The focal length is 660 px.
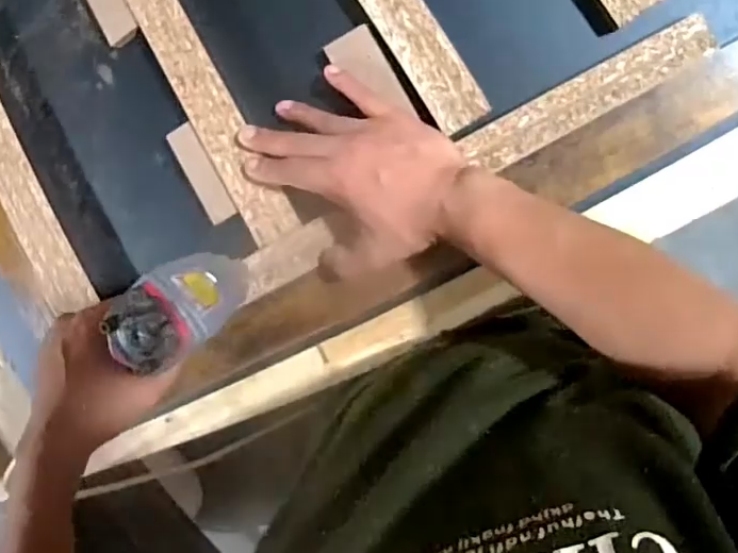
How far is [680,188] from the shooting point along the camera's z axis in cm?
45.4

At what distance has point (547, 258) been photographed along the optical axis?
0.358 meters

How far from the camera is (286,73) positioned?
457mm

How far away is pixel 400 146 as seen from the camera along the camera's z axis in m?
0.413

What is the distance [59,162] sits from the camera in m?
0.517

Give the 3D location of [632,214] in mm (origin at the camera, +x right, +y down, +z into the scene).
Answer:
(200, -45, 467)

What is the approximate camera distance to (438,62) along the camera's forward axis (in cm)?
42.8

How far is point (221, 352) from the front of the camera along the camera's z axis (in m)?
0.507

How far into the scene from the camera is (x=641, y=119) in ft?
1.358

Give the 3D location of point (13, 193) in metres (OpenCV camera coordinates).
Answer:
(-0.313, -0.072, 0.515)

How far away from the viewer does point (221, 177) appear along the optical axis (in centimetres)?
47.6
